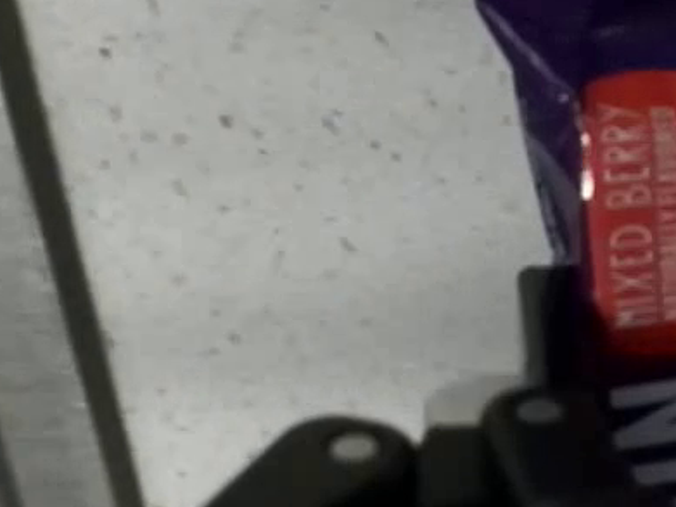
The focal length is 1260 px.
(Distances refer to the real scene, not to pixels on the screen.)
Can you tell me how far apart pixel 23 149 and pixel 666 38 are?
16.7 centimetres

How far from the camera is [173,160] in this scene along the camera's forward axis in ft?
0.884

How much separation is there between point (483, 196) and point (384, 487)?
0.502 feet

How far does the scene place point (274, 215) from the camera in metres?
0.273

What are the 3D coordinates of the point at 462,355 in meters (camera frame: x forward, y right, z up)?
(0.286, 0.029, -0.023)

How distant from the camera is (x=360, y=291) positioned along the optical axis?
281 millimetres

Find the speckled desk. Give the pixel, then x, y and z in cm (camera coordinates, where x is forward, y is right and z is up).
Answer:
(268, 154), at (26.6, -1.4, 2.1)

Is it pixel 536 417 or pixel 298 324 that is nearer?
pixel 536 417

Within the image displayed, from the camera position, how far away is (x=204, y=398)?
0.983ft

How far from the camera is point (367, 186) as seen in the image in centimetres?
26.8

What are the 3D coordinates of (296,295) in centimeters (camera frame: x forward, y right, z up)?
(28.3, -0.9, -0.9)

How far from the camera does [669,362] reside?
0.148 metres

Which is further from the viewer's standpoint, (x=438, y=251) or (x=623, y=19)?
(x=438, y=251)

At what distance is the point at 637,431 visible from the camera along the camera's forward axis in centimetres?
15.0

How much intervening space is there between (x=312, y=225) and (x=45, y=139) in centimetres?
5.8

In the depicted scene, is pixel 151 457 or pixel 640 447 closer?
pixel 640 447

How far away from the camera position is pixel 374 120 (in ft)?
0.852
